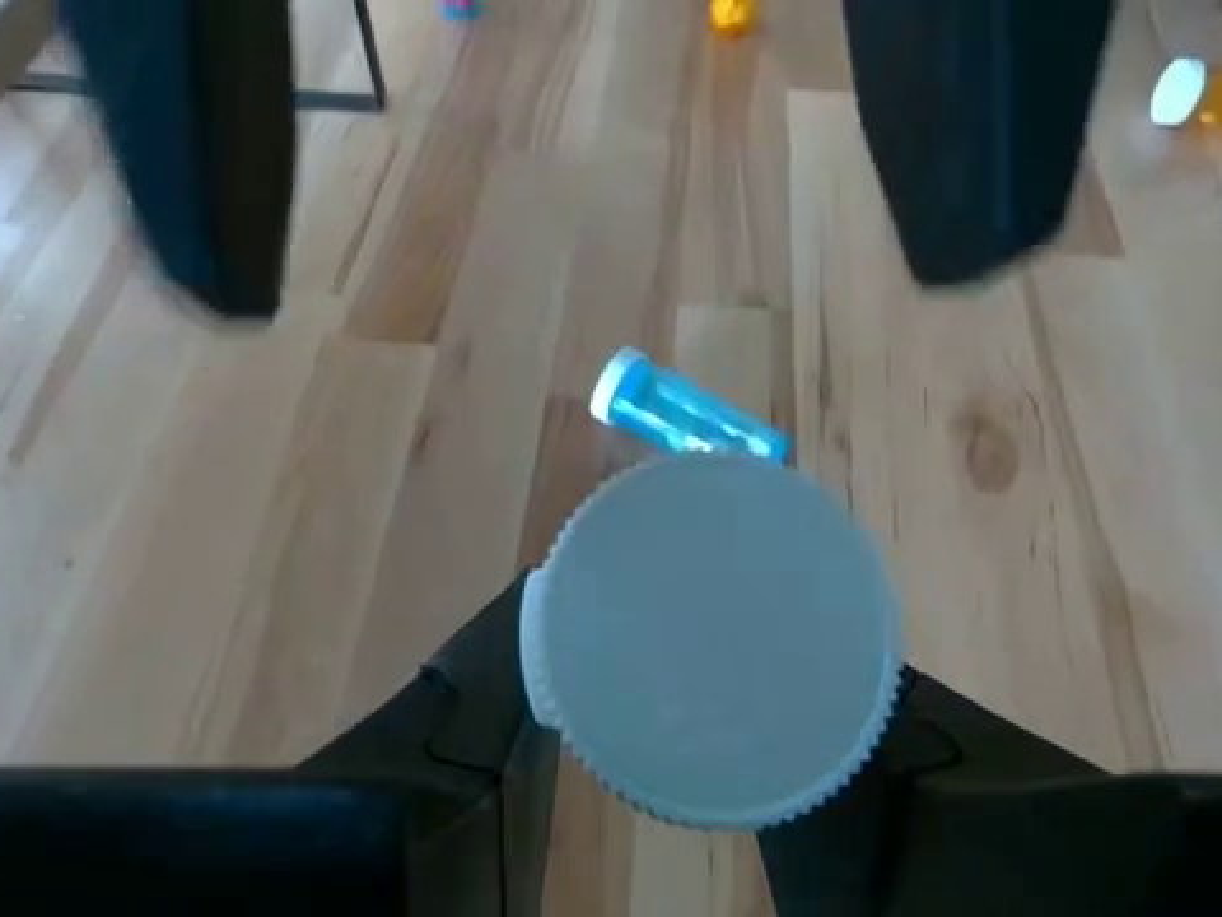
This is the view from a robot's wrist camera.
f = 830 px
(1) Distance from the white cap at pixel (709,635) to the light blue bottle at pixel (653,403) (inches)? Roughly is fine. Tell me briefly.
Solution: I'd say 8 inches.
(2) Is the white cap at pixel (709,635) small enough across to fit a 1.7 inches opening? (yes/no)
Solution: Yes.
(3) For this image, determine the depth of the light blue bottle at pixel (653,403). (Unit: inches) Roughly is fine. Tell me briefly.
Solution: 11 inches, roughly.
